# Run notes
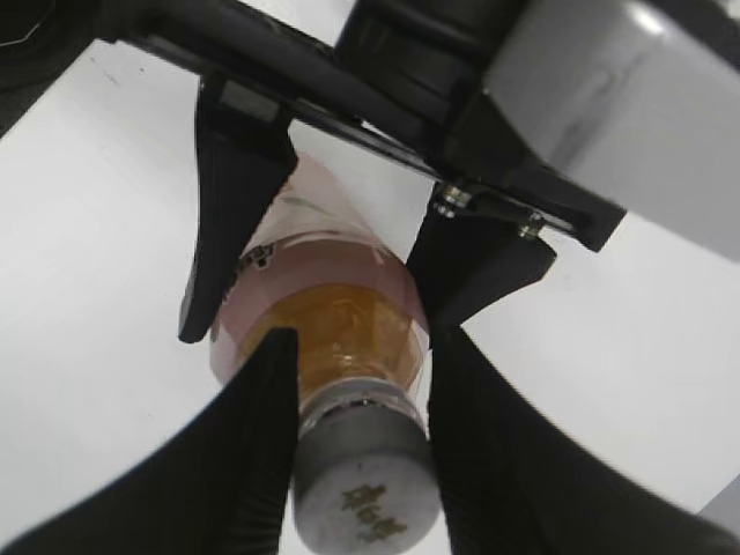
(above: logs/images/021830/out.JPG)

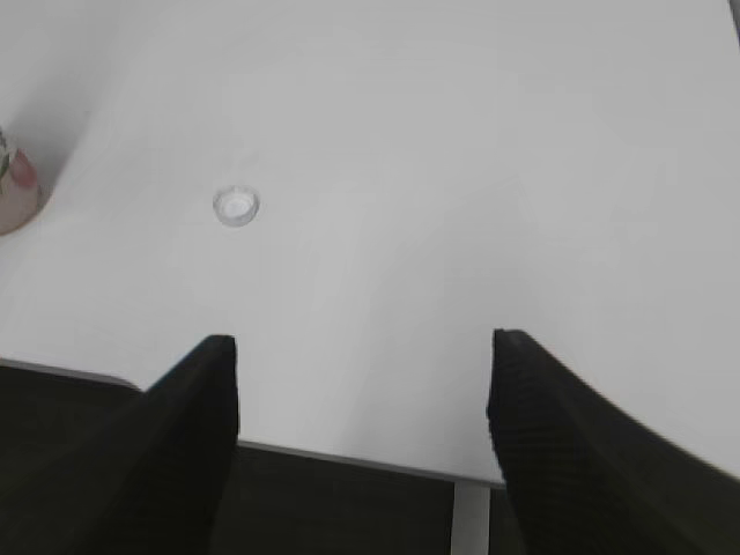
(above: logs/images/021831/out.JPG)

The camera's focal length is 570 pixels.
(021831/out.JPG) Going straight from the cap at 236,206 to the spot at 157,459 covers 0.334 m.
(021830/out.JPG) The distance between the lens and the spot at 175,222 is 0.302 m.
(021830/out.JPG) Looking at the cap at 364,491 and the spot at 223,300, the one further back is the spot at 223,300.
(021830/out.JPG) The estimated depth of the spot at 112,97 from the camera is 0.278 m.
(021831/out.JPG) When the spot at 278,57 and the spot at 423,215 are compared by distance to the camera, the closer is the spot at 423,215.
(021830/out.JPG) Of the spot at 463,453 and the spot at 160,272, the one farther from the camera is the spot at 160,272.
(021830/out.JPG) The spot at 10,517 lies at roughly 0.334 m from the camera.
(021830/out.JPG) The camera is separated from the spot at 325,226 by 0.152 m.
